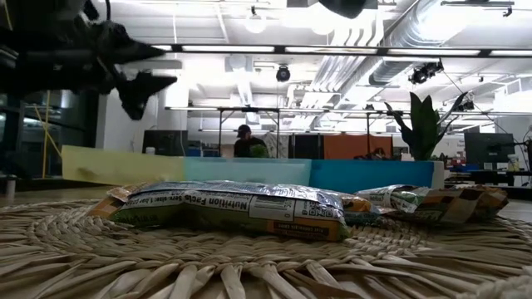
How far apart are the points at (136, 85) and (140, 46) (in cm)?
7.3
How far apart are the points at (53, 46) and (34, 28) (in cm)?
3.0
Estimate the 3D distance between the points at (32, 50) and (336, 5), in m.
0.419
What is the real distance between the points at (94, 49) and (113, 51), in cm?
2.2
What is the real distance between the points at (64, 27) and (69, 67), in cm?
8.1
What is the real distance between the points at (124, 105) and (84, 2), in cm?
14.9
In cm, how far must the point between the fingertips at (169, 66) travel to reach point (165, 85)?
3.4
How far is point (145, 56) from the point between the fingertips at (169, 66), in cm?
3.6
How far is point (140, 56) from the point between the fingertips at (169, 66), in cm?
4.2
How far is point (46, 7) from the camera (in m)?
0.376
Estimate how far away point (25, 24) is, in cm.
37.0
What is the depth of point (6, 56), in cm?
37.9
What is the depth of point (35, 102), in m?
0.397
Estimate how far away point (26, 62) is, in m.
0.364
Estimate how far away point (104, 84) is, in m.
0.387
